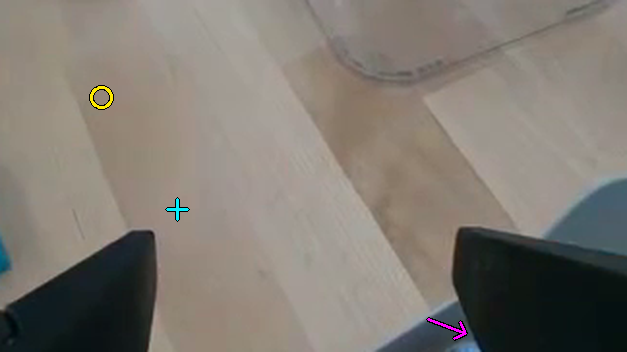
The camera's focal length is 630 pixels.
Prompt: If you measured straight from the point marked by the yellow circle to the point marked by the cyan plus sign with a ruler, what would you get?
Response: roughly 73 millimeters

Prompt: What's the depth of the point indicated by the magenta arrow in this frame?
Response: roughly 202 millimeters

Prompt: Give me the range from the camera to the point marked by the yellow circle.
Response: roughly 292 millimeters

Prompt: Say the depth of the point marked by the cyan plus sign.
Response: roughly 264 millimeters

